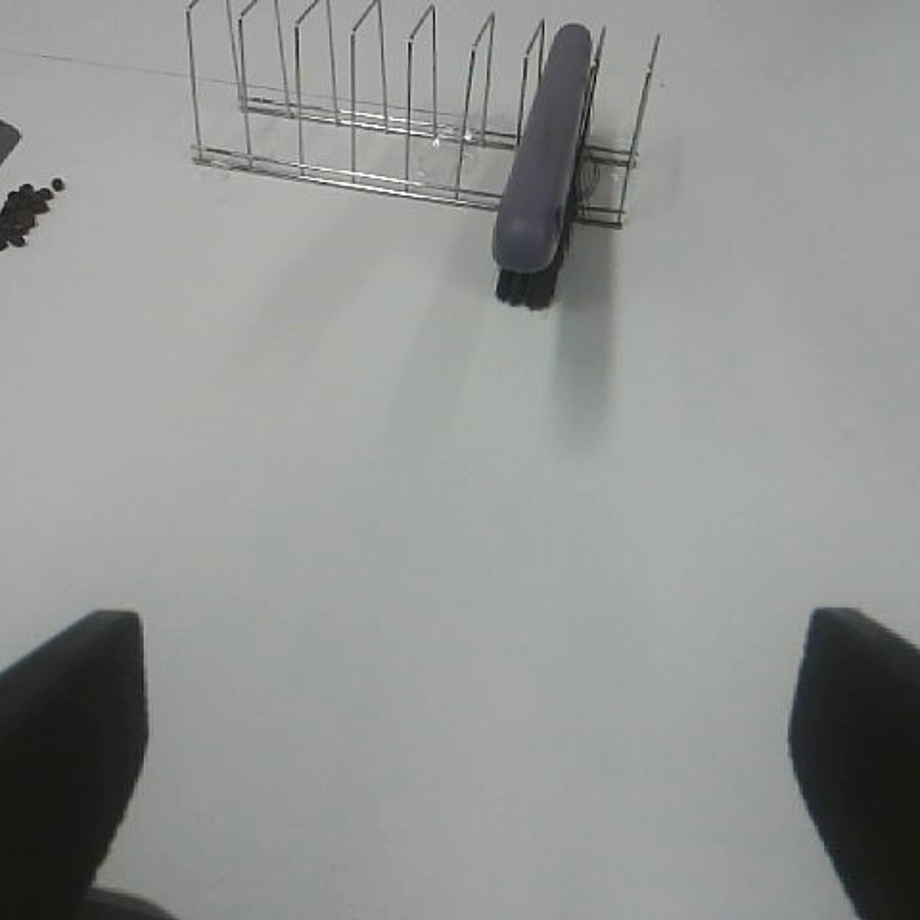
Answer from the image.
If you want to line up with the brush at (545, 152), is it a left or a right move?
right

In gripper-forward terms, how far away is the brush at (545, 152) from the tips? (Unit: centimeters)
approximately 41 cm

